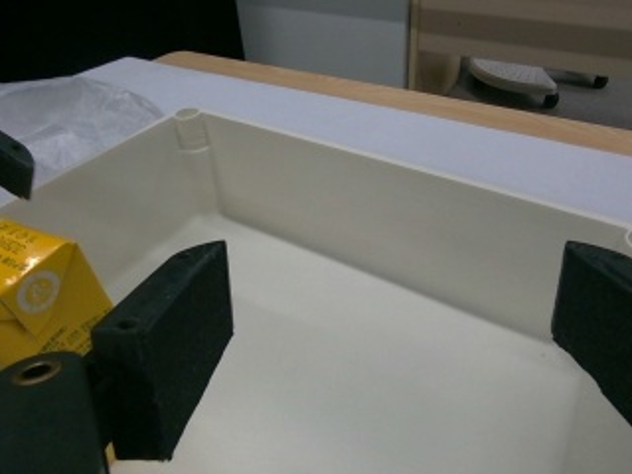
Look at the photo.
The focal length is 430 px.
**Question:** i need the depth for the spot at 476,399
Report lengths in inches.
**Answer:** 8 inches

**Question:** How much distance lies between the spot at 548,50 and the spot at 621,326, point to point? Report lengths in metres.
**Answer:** 1.41 metres

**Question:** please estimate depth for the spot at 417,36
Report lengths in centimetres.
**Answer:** 139 centimetres

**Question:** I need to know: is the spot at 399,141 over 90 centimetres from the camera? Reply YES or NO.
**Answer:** NO

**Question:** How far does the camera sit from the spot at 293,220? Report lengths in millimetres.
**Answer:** 293 millimetres

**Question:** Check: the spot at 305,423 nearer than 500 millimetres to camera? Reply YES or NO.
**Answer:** YES

